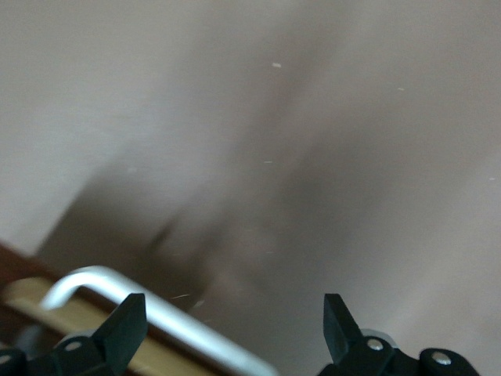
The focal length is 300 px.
As shown by the wrist cam, the gripper reaches the handle located at x=157, y=314 in aim by moving down.
Relative to the jaws, the side-to-side position of the handle located at x=157, y=314 is 72 mm to the left.
Seen from the camera, the handle located at x=157, y=314 lies at a depth of 260 mm.
